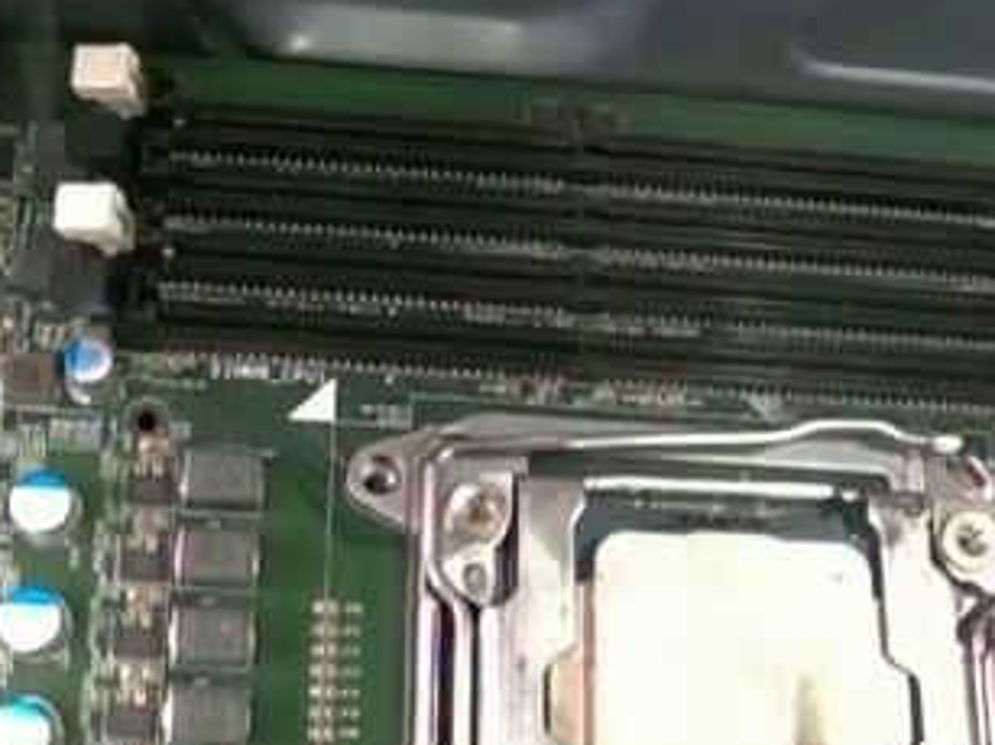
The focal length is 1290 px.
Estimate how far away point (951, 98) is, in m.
0.198
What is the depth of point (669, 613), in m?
0.170
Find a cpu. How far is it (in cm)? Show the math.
Position in the image: (730, 707)
Edge pixels: (586, 700), (913, 710)
Size in the image = √((913 - 586)² + (710 - 700)²) = 327 px
Actual size ≈ 4.5 cm
Depth = focal length · actual size / size in the image = 1290 · 4.5 / 327 = 17.8 cm
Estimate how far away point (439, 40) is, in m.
0.195
